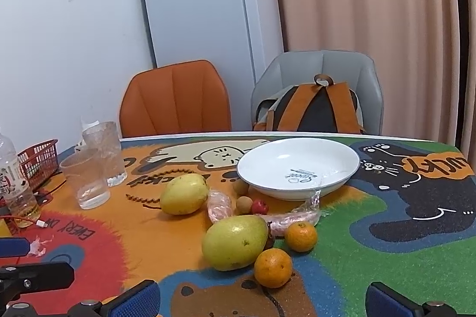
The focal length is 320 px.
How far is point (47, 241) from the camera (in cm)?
47.7
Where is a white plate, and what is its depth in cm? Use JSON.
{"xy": [291, 168], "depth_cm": 58.3}
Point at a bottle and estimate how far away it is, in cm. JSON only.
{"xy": [2, 156], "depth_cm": 46.4}
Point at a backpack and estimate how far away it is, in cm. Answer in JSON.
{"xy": [306, 108], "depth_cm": 97.7}
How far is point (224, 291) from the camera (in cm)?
35.6
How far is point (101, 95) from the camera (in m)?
1.127
